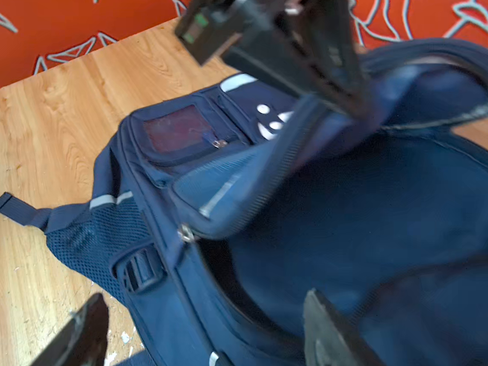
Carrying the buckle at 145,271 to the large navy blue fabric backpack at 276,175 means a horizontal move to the right in the frame.
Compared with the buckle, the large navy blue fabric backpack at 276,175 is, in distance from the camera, closer.
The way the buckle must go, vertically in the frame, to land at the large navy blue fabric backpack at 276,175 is up.
